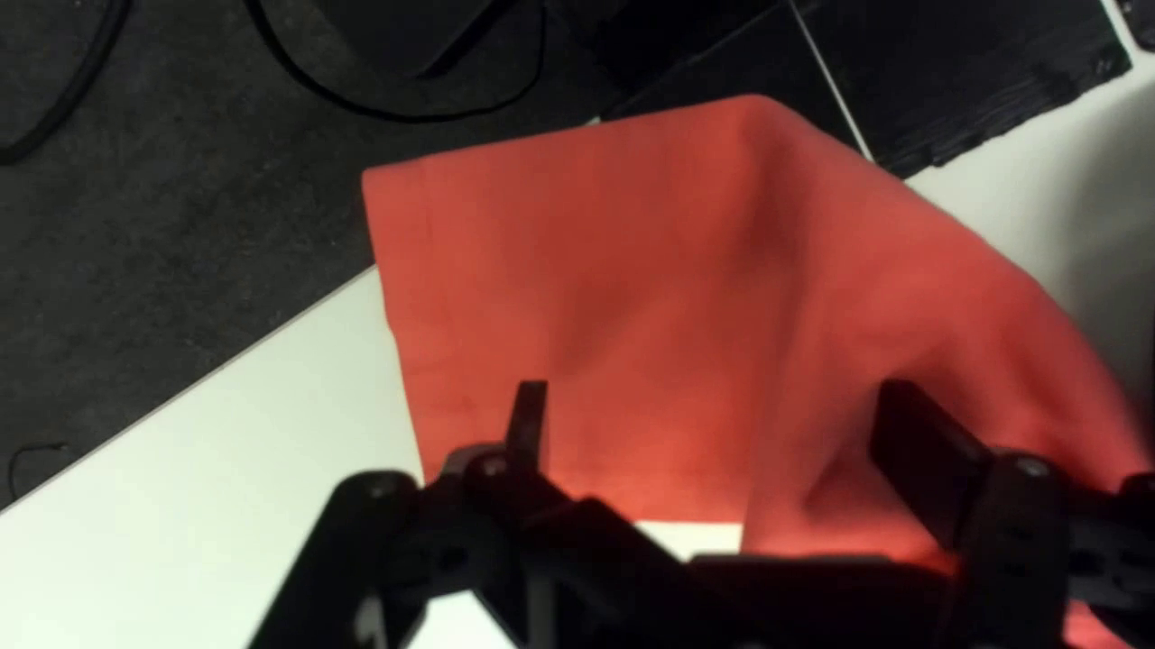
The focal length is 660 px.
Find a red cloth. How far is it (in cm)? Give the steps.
Location: (671, 260)
Opposite edges: (411, 410), (1042, 291)
Span in the image = √((1042 − 411)² + (410 − 291)²) = 642 px
Real span ≈ 16.2 cm
Distance = focal length × real span / span in the image = 660 × 16.2 / 642 = 16.7 cm
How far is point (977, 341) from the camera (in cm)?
14.1
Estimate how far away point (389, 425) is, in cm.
20.8
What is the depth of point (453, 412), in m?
0.195
